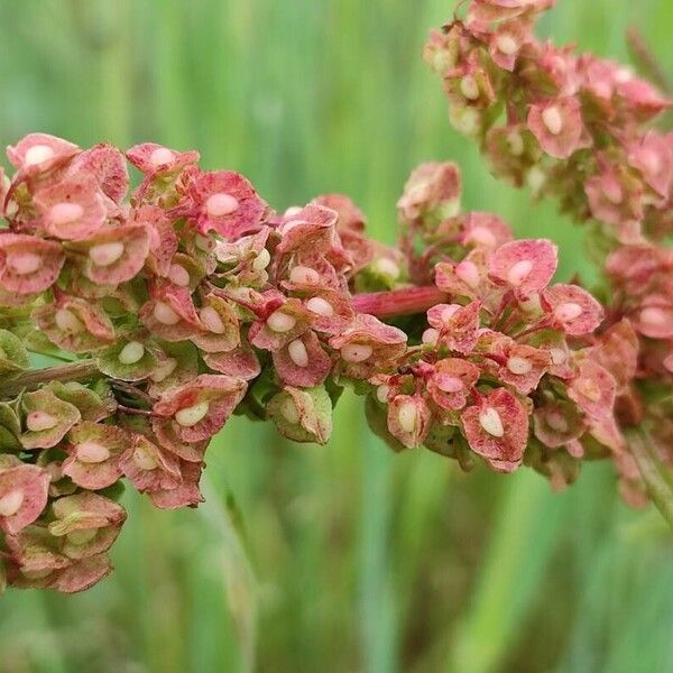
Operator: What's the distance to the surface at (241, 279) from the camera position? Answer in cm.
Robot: About 10.1 centimeters
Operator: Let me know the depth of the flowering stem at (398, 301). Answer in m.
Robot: About 0.109 meters
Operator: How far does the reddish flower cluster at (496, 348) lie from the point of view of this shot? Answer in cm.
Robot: About 10.4 centimeters
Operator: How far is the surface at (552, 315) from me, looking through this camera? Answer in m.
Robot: About 0.107 meters
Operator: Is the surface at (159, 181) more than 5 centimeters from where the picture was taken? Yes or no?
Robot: Yes
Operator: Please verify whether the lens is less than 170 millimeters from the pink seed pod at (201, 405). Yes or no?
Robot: Yes
